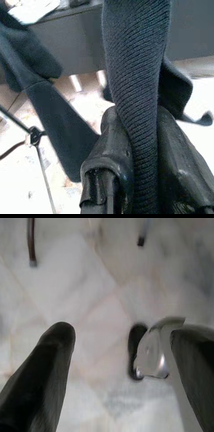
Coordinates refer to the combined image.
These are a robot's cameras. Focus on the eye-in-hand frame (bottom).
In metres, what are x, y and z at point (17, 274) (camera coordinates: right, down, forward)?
(-0.316, -0.178, 0.646)

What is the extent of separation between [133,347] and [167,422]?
11.24 inches

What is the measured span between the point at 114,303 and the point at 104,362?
20.6cm

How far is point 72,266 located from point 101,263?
102 millimetres

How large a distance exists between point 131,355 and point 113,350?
65mm

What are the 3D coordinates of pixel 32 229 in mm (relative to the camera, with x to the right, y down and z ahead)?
(-226, -291, 552)

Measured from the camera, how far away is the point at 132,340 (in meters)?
0.609

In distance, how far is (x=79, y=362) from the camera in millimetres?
631

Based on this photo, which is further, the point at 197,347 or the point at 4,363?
the point at 4,363

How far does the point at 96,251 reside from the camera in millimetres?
630

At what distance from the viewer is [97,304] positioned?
630mm

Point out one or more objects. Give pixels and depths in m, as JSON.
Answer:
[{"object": "pale tiled floor", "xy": [77, 285], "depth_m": 0.634}]

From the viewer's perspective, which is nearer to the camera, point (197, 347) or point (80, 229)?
point (197, 347)

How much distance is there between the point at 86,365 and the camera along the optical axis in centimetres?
62.9

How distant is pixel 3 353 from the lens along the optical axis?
65.2 centimetres

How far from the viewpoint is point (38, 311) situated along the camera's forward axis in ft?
2.108

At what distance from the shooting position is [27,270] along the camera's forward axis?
0.643 m

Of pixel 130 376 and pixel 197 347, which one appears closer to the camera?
pixel 197 347
